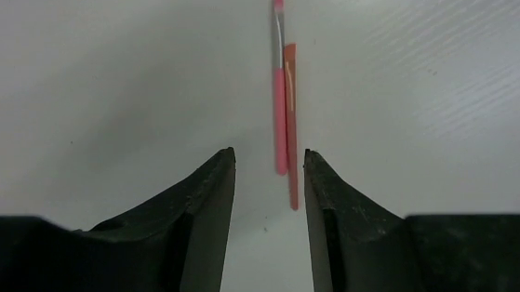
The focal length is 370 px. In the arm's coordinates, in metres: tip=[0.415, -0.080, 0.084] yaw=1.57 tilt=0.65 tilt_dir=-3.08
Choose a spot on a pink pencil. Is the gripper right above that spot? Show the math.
Pink pencil: pixel (278, 1)
Spot straight below the gripper: (278, 117)
Error right in the picture ~ 0.001 m
Error up in the picture ~ 0.066 m
Picture right, in the arm's axes = (cos(yaw), sin(yaw)) = (cos(1.57), sin(1.57)) = (0.001, 1.000)
Picture up, in the arm's axes = (-sin(yaw), cos(yaw)) = (-1.000, 0.001)
Move = error right * picture right + error up * picture up = 0.001 * (0.001, 1.000) + 0.066 * (-1.000, 0.001) = (-0.066, 0.001) m
Target = tip + move = (0.415, -0.080) + (-0.066, 0.001) = (0.349, -0.079) m
Length of the move = sqrt((-0.066)**2 + 0.001**2) = 0.066 m
Lined up (within 0.02 m)? 0.066 >= 0.02, so no
